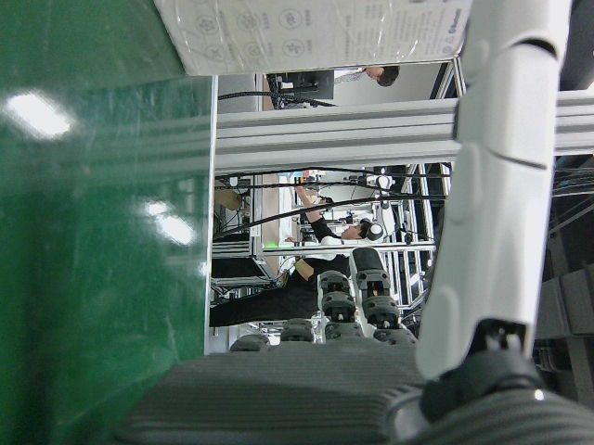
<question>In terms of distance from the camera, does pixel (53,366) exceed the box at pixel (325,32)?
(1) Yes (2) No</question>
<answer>2</answer>
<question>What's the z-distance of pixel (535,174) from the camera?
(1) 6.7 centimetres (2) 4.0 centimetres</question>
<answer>1</answer>
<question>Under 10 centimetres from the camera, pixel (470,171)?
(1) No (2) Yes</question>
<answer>2</answer>
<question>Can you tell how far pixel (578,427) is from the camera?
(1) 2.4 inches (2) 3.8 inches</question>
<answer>1</answer>
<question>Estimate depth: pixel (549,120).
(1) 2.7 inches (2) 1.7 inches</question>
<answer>1</answer>
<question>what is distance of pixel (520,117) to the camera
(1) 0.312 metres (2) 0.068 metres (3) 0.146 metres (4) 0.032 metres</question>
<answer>2</answer>
